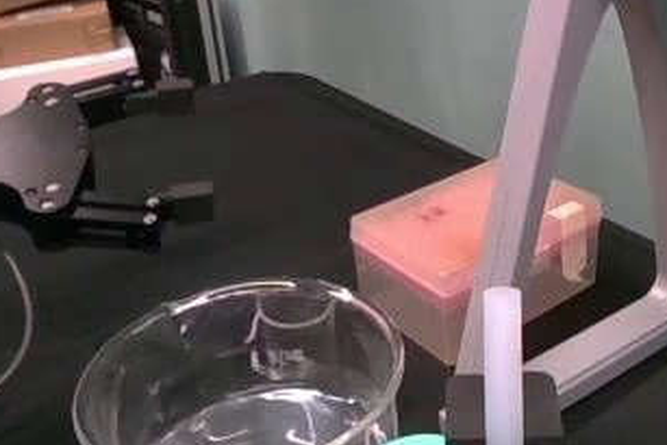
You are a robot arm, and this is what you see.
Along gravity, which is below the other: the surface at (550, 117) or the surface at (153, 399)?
It's the surface at (153, 399).
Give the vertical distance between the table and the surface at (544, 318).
Its height is 0.0 centimetres.
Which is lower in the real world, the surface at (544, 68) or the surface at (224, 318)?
It's the surface at (224, 318).
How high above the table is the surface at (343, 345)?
It's 9.9 centimetres up.
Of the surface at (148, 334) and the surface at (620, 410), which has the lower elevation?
It's the surface at (620, 410).
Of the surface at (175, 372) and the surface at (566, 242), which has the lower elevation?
It's the surface at (566, 242).
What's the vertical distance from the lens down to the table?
It's 28.3 centimetres up.
